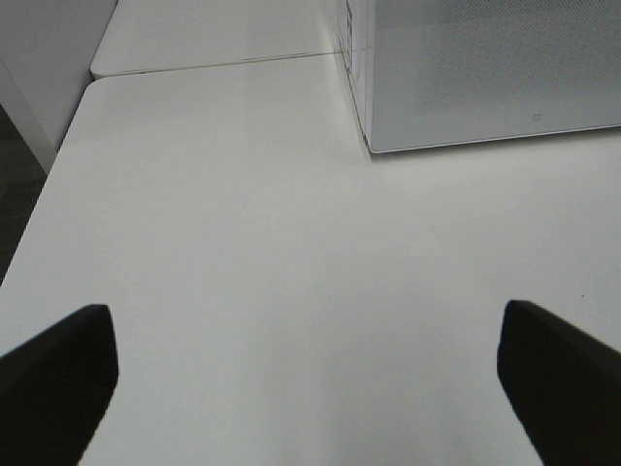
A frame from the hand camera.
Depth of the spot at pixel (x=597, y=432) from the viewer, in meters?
Depth: 0.086 m.
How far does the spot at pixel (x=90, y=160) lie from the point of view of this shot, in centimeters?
56.9 cm, roughly.
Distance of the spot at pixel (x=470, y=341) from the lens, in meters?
0.378 m or so.
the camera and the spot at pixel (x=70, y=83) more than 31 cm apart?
Yes
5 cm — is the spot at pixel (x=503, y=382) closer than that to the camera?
No
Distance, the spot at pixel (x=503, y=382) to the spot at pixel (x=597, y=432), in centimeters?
~3.5 cm
